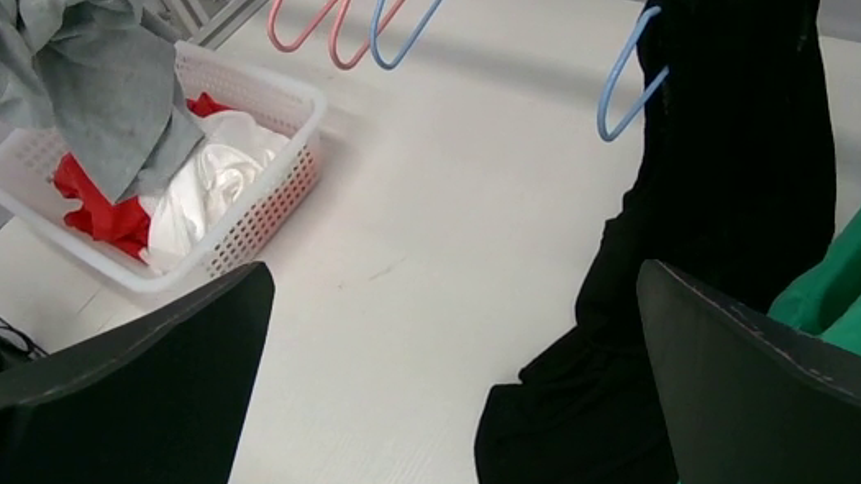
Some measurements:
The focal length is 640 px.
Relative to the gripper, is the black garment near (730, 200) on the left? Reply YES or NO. NO
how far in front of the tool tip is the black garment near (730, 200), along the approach Looks like 248 millimeters.
